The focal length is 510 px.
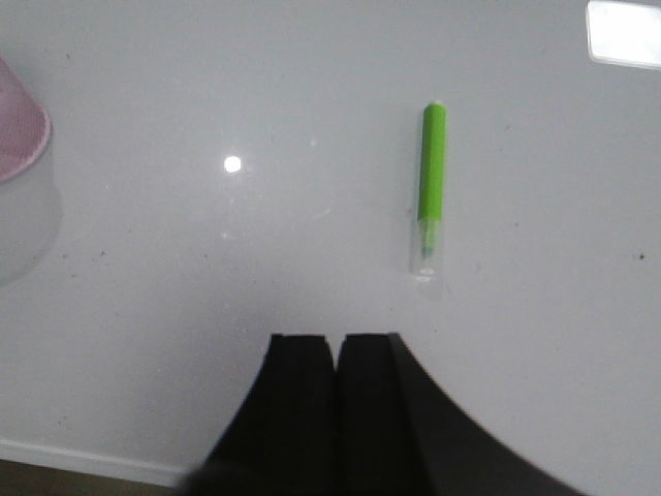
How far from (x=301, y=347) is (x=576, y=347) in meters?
0.25

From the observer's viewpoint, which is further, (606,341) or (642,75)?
(642,75)

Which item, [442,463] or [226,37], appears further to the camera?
[226,37]

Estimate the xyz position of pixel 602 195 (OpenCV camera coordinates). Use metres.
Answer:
(0.187, -0.027, 0.349)

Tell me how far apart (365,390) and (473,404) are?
220mm

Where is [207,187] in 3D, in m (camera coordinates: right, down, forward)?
(-0.082, -0.033, 0.349)

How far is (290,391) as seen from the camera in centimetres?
9.4

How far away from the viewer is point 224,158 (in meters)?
0.36

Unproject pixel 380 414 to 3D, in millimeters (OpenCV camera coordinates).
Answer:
(9, 32, 90)

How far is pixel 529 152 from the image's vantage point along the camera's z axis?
1.192 feet

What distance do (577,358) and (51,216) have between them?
0.34 meters

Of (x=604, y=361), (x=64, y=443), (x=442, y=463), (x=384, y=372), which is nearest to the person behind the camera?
(x=442, y=463)

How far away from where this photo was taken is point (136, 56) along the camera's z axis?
39.5 cm

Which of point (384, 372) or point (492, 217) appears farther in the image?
point (492, 217)

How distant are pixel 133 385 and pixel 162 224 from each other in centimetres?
10.3

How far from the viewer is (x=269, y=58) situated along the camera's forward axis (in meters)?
0.40

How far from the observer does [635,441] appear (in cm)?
28.6

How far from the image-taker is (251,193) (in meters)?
0.35

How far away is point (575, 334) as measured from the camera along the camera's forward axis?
1.020 ft

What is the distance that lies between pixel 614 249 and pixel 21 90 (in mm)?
401

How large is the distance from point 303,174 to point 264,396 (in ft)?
0.89

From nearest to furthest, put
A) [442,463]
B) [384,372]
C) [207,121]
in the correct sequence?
1. [442,463]
2. [384,372]
3. [207,121]

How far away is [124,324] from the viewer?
12.19 inches
